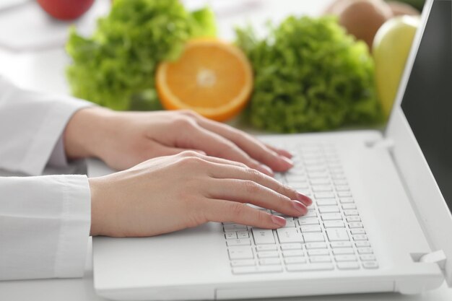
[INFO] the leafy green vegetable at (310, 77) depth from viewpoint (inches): 35.7
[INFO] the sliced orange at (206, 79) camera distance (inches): 36.2
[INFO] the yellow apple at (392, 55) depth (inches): 35.4
